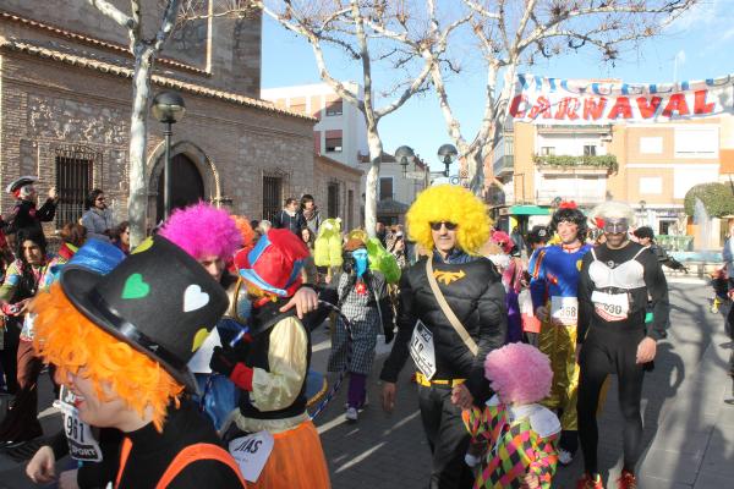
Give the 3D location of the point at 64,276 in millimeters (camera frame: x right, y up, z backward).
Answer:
(-780, -84, -1542)

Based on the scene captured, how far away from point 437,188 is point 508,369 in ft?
4.49

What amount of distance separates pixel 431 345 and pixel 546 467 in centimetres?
89

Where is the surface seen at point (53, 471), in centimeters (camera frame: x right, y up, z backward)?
(-117, -85, -223)

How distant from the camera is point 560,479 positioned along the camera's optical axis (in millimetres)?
4496

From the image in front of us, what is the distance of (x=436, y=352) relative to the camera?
346cm

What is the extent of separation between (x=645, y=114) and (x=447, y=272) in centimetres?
1028

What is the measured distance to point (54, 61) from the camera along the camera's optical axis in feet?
42.3

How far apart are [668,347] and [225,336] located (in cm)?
866

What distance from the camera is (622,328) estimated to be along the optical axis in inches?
165

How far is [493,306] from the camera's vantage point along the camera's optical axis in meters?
3.38

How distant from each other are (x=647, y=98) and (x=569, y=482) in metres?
9.83

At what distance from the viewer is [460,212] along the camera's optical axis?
3.82m

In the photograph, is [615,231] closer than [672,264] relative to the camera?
Yes

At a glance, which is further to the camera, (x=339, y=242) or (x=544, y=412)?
(x=339, y=242)

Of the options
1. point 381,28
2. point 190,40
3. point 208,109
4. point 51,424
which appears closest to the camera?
point 51,424

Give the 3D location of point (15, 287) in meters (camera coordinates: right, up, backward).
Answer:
(-3.19, -0.39, -5.43)

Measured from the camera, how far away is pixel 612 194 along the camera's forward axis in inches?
2184

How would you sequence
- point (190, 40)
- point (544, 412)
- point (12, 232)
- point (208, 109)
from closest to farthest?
point (544, 412) → point (12, 232) → point (208, 109) → point (190, 40)

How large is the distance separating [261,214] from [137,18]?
11.6m

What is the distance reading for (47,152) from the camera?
42.5 feet

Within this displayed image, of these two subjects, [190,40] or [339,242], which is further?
[190,40]

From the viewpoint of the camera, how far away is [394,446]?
513cm
